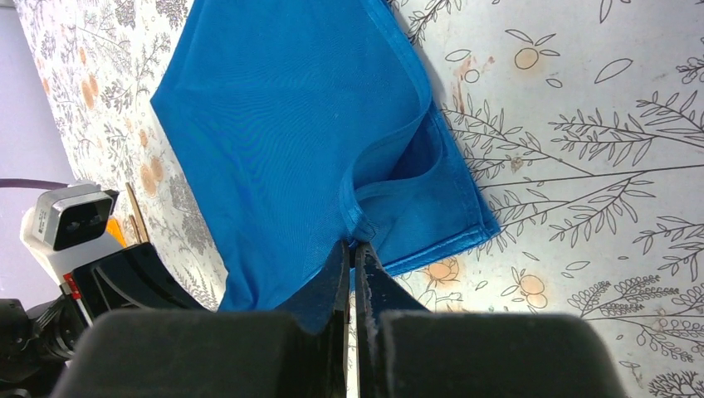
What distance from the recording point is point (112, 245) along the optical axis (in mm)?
298

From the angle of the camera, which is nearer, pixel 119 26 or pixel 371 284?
pixel 371 284

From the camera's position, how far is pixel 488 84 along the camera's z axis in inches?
5.92

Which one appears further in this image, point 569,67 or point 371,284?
point 569,67

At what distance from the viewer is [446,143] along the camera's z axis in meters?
0.168

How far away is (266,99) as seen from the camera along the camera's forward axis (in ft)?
0.793

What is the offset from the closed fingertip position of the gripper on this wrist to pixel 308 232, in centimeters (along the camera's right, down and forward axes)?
(-3.3, 0.3, 10.8)

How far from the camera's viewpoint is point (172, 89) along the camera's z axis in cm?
30.8

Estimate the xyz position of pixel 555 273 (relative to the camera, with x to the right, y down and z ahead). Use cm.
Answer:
(8.6, 3.0, 15.4)

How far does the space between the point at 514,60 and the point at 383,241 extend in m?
0.110

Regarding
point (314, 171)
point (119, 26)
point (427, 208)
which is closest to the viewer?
point (427, 208)

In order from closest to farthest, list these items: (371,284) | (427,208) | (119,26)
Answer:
(371,284)
(427,208)
(119,26)

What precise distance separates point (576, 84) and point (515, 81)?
0.072ft

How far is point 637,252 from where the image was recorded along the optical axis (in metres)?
0.133

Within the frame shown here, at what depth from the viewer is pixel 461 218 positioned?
17.4 centimetres

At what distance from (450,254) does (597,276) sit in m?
0.063

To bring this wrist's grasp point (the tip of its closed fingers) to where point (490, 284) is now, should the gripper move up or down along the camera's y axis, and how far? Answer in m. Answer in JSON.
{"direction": "down", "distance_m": 0.022}

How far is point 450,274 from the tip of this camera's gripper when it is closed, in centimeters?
6.7

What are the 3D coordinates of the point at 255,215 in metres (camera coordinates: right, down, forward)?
(-0.082, 0.010, 0.293)

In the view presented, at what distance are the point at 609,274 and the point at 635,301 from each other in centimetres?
1.3

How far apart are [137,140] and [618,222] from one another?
463mm

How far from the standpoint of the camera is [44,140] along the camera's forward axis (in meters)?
0.681

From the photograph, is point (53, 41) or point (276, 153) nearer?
point (276, 153)

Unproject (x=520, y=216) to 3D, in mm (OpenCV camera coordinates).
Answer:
(72, 6, 157)

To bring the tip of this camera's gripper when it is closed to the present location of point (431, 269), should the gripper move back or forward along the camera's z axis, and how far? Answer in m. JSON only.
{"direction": "forward", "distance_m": 0.046}

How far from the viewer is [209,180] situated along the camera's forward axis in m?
0.319

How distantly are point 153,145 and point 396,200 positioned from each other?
0.326 m
